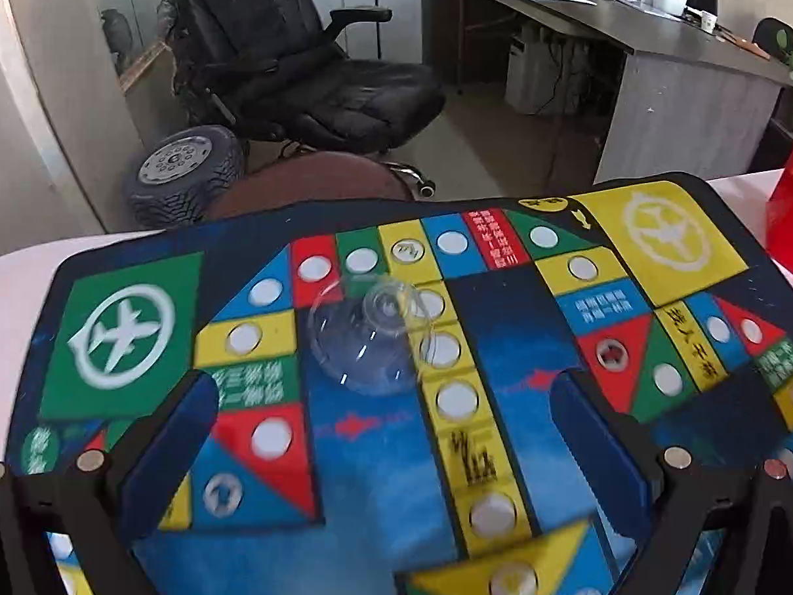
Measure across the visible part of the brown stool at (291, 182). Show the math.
True span ≈ 26.1 cm
Opposite edges: (226, 189), (393, 173)
Span in pixels = √((393 - 226)² + (189 - 173)²) = 168 px
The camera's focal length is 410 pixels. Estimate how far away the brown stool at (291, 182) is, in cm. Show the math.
Depth = focal length · true span / span in pixels = 410 · 26.1 / 168 = 63.7 cm
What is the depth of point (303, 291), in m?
0.239
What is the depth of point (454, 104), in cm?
202.0
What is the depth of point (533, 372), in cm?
19.1
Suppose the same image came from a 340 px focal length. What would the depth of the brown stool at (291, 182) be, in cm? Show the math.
Depth = focal length · true span / span in pixels = 340 · 26.1 / 168 = 52.8 cm
